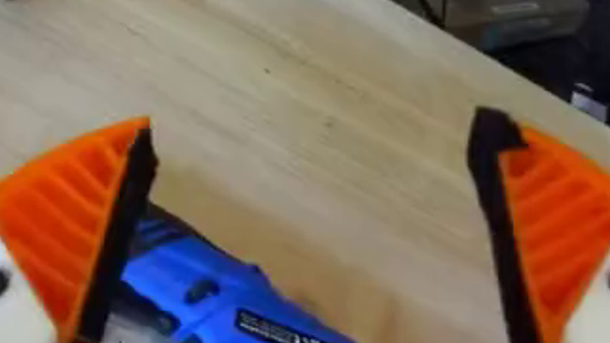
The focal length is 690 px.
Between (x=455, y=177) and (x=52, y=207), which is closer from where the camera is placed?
(x=52, y=207)

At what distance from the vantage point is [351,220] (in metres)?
0.433

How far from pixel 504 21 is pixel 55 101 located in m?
1.653

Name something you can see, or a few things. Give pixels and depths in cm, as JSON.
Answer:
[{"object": "blue screwdriver", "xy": [230, 315], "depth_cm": 32.9}]

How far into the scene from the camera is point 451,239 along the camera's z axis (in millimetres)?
461

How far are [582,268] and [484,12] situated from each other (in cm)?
178.8

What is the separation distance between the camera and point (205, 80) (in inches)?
16.92

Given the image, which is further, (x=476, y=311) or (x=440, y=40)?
(x=440, y=40)

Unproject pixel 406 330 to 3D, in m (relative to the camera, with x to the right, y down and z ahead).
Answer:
(0.059, 0.092, 0.418)

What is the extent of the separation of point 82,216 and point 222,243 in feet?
0.828

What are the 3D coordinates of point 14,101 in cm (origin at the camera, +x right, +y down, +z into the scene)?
(-15.7, -3.8, 37.0)

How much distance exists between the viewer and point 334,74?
0.477 m

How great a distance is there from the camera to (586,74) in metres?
2.087

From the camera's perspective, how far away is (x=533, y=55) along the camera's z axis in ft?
6.638

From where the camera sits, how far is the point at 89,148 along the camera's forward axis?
16.1cm

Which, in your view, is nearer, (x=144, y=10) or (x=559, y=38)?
(x=144, y=10)

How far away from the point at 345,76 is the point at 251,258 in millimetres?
155

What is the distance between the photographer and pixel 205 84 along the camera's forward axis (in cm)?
42.8
